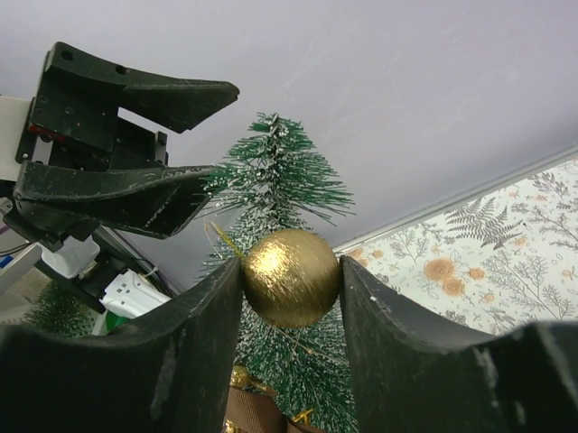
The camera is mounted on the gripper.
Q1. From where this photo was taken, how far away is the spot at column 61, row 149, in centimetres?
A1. 22.8 cm

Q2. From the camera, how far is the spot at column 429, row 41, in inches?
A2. 21.6 in

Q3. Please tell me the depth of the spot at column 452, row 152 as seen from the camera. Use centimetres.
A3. 66.2 cm

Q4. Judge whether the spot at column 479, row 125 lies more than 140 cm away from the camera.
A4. No

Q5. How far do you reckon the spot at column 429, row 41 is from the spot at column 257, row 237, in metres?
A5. 0.516 m

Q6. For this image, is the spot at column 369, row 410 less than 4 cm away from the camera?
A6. No

